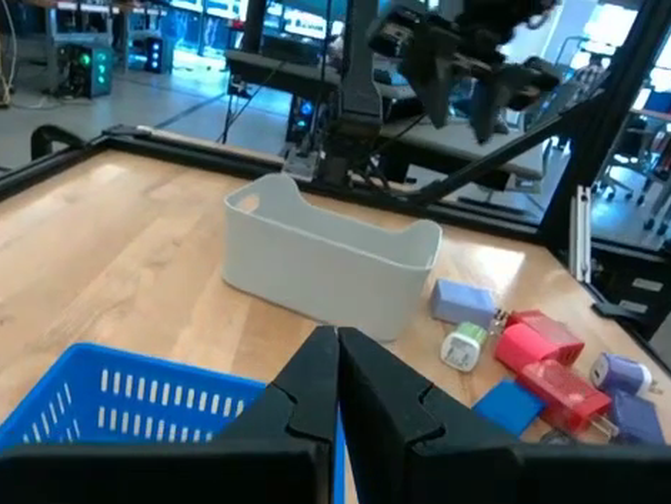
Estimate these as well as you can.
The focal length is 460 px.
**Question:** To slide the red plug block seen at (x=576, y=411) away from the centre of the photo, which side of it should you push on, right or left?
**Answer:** left

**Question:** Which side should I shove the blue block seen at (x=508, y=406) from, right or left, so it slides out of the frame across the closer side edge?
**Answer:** left

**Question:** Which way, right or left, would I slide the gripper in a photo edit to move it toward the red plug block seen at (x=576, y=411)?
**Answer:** right

